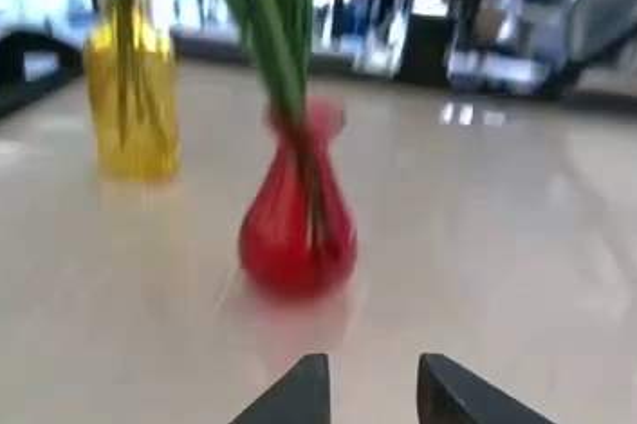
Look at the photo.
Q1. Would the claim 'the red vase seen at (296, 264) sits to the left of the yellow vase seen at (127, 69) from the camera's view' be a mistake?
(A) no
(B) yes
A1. (B) yes

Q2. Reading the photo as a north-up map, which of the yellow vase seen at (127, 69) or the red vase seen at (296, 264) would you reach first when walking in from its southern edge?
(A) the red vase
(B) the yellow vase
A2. (A) the red vase

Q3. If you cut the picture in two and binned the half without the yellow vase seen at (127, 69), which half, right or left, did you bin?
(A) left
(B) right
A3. (B) right

